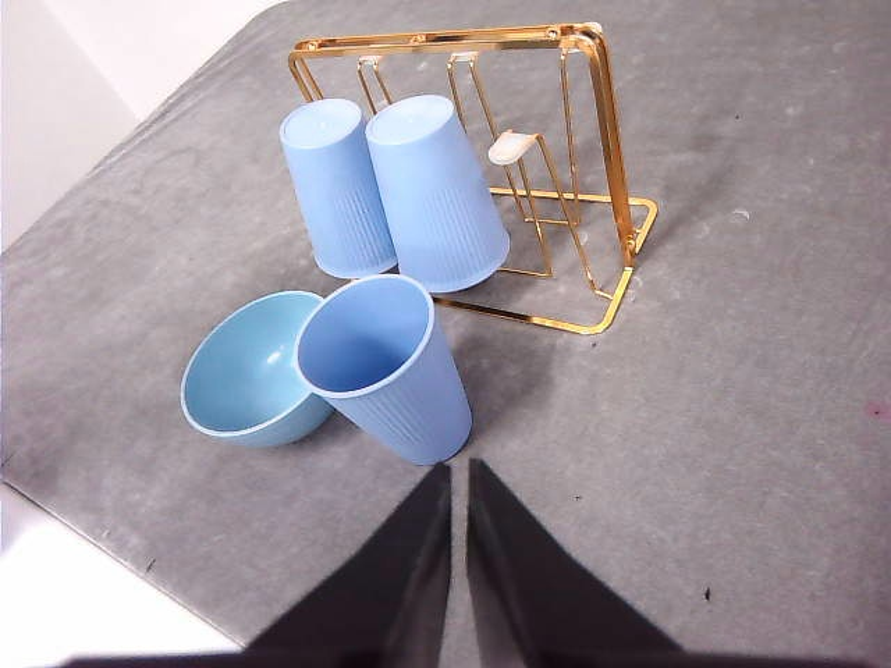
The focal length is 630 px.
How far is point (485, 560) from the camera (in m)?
0.096
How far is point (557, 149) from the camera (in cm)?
55.0
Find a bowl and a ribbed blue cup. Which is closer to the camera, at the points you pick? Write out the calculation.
Bowl: at (242, 393), depth ≈ 46.6 cm
Ribbed blue cup: at (447, 230), depth ≈ 39.9 cm
Comparison: 39.9 < 46.6
Closer to the camera: ribbed blue cup
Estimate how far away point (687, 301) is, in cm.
40.9
